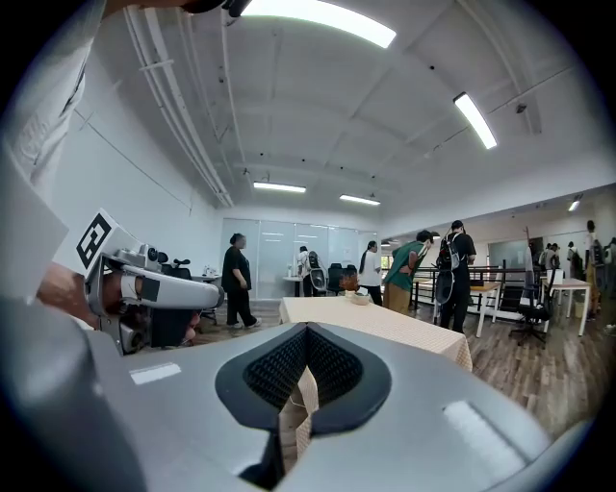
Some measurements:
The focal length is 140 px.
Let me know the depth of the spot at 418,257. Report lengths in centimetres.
Estimated at 132.3 centimetres.
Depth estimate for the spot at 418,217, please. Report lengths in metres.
Around 3.668 metres.
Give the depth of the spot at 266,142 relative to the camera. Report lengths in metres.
The spot at 266,142 sits about 2.786 metres away.
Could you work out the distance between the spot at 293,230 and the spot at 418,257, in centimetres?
That's roughly 350.5 centimetres.
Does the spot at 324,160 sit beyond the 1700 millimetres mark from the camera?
Yes
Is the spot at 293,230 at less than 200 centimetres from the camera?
No
